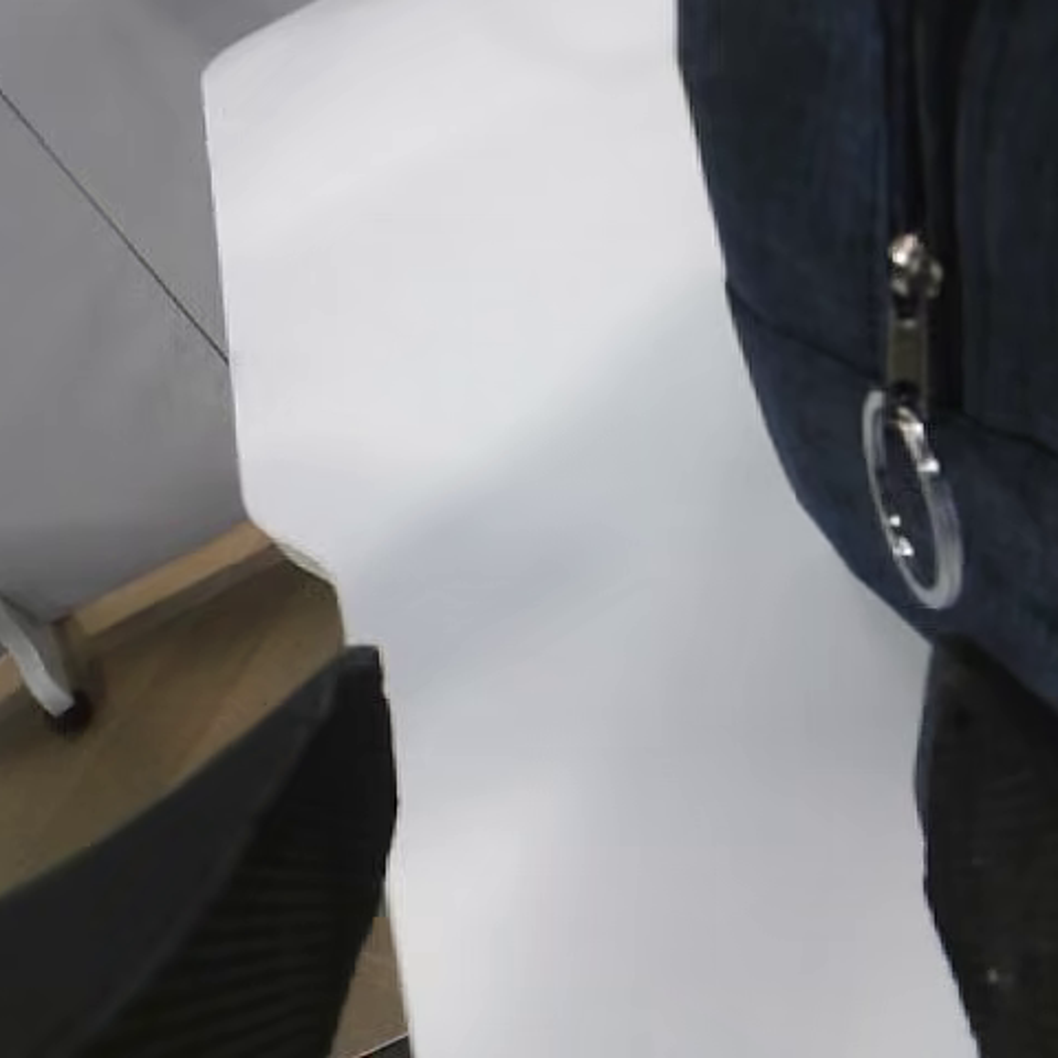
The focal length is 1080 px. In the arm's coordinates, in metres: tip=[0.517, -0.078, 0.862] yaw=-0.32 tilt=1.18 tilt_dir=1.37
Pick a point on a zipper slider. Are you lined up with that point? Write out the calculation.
Zipper slider: pixel (915, 276)
Going straight down, the gripper lands at: (807, 1003)
Error right in the image ≈ 0.039 m
Error up in the image ≈ 0.038 m
Image right, in the arm's axes = (cos(yaw), sin(yaw)) = (cos(-0.32), sin(-0.32)) = (0.949, -0.315)
Image up, in the arm's axes = (-sin(yaw), cos(yaw)) = (0.315, 0.949)
Move = error right × image right + error up × image up = 0.039 × (0.949, -0.315) + 0.038 × (0.315, 0.949) = (0.049, 0.024) m
Target = tip + move = (0.517, -0.078) + (0.049, 0.024) = (0.566, -0.054) m
Length of the move = √(0.049² + 0.024²) = 0.055 m
Lined up (within 0.02 m)? 0.055 ≥ 0.02, so no
